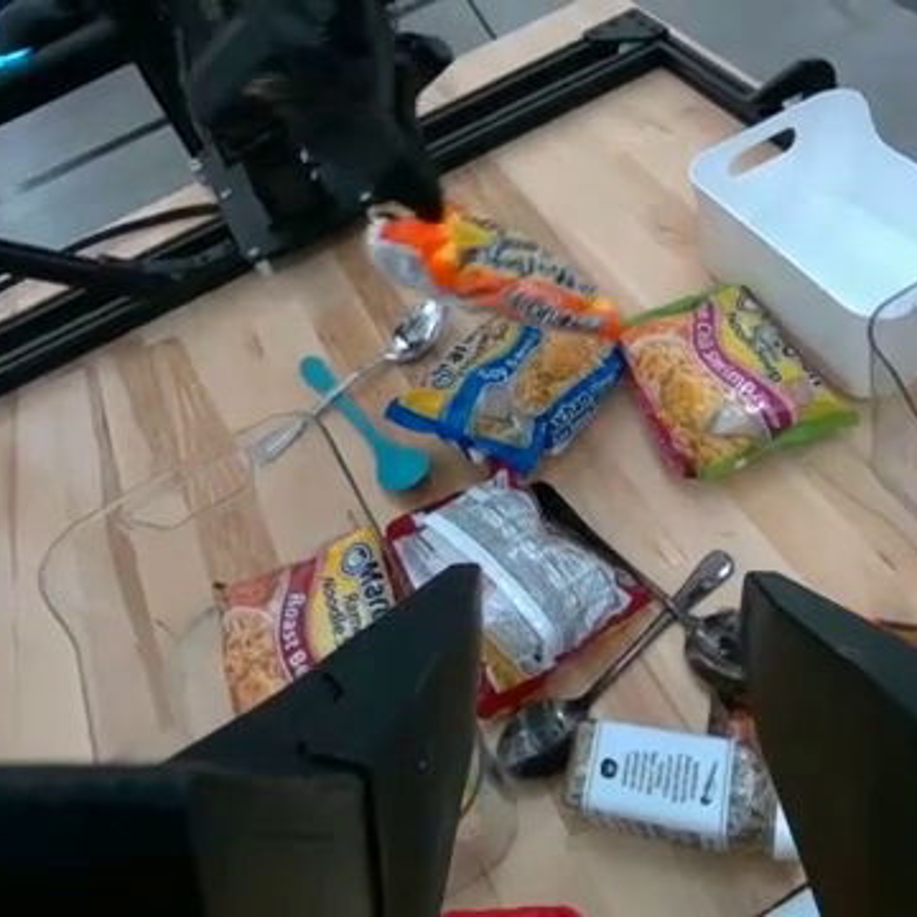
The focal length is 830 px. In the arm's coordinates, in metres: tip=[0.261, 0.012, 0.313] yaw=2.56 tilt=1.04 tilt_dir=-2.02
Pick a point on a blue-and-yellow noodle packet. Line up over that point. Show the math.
Blue-and-yellow noodle packet: pixel (515, 385)
Where the gripper would land: below the image
Offset right in the image ≈ -0.088 m
Offset up in the image ≈ 0.306 m
Image right, in the arm's axes = (cos(yaw), sin(yaw)) = (cos(2.56), sin(2.56)) = (-0.836, 0.549)
Image up, in the arm's axes = (-sin(yaw), cos(yaw)) = (-0.549, -0.836)
Move = offset right × image right + offset up × image up = -0.088 × (-0.836, 0.549) + 0.306 × (-0.549, -0.836) = (-0.094, -0.304) m
Goal = tip + move = (0.261, 0.012) + (-0.094, -0.304) = (0.167, -0.292) m
Distance to move = √((-0.094)² + (-0.304)²) = 0.318 m
Already lined up (within 0.02 m)? 0.318 ≥ 0.02, so no
